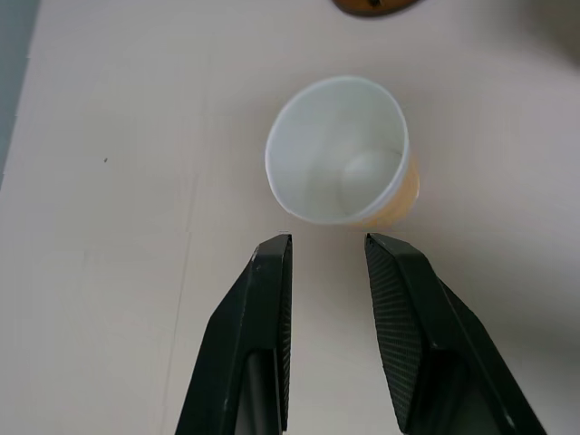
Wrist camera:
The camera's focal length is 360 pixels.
what is distance between the spot at (354, 85) and the spot at (348, 34)
Use inches. Approximately 4.7 inches
Range to the spot at (348, 34), in inches? Approximately 10.7 inches
Find which of the spot at (354, 85) and the spot at (188, 199) lies farther from the camera. The spot at (188, 199)
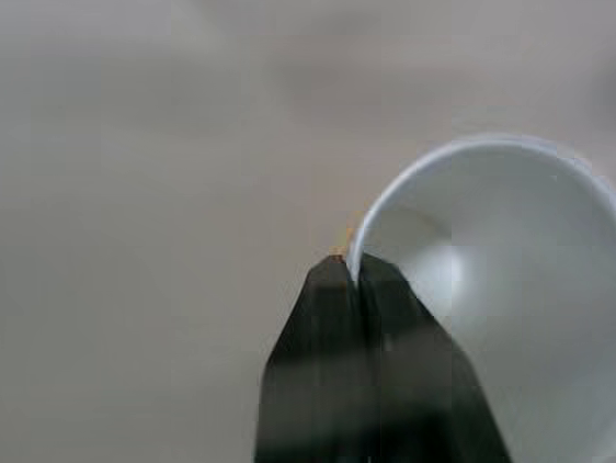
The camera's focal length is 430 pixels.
what is distance between the spot at (270, 66) and the spot at (150, 63)
Use inches. Approximately 1.7 inches
Range to the spot at (167, 182), in inches? Approximately 6.3 inches
Find which of the spot at (482, 257) and the spot at (270, 66) lies farther from the camera. The spot at (270, 66)
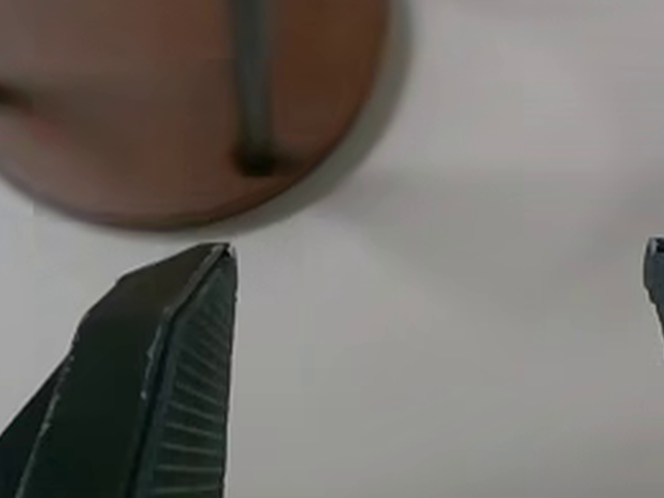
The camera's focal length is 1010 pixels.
what is distance between the spot at (371, 49) and the spot at (123, 238)
Use inches. Approximately 2.7 inches
Range to the spot at (317, 228), in inches? Approximately 8.4 inches
Find which of the spot at (44, 440) and the spot at (371, 49) lies farther from the camera. The spot at (371, 49)
